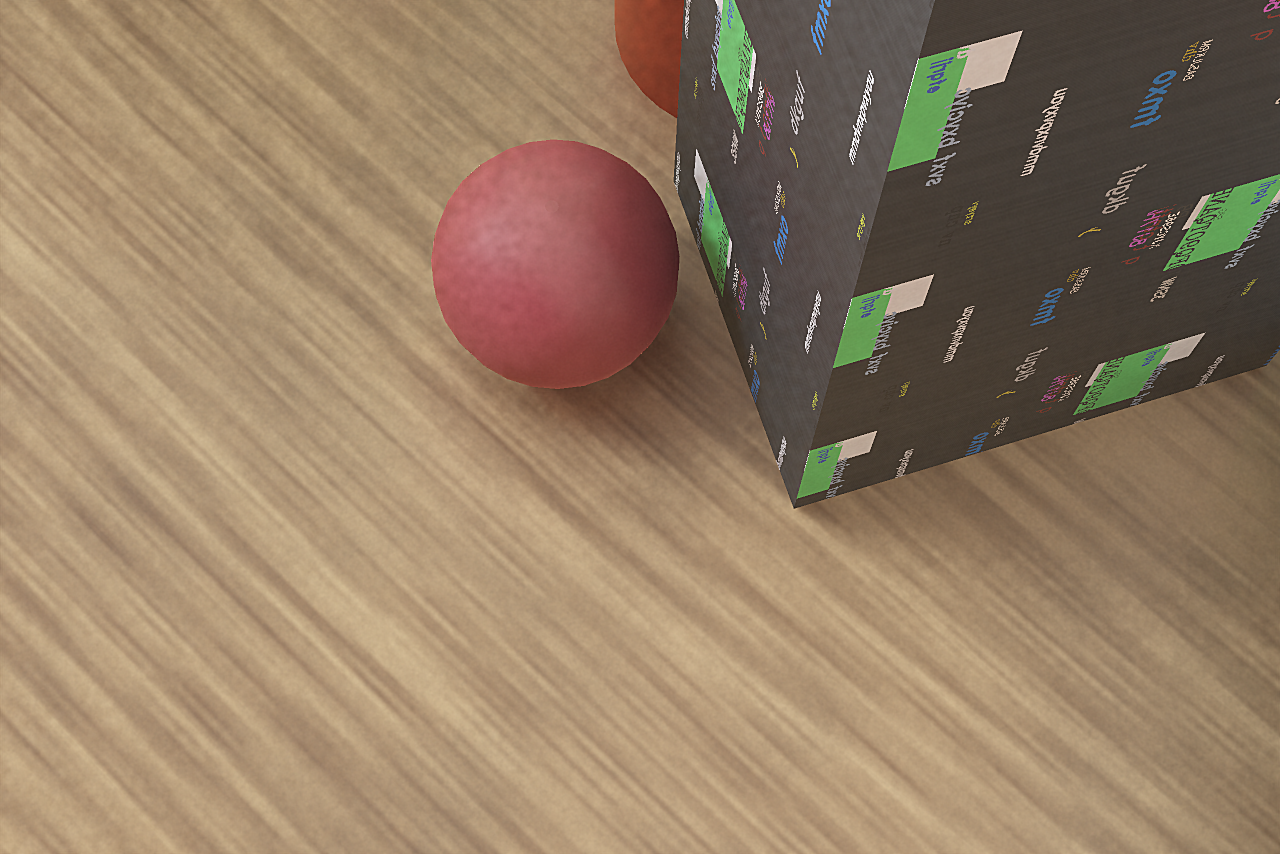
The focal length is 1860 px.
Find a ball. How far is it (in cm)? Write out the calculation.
Location: (555, 264)
Opposite edges: (543, 387), (566, 141)
Size in the image = √((566 − 543)² + (387 − 141)²) = 247 px
Real size ≈ 3.9 cm
Distance = focal length × real size ÷ size in the image = 1860 × 3.9 ÷ 247 = 29.4 cm
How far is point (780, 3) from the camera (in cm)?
22.3
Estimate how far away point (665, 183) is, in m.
0.328
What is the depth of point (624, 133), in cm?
33.2
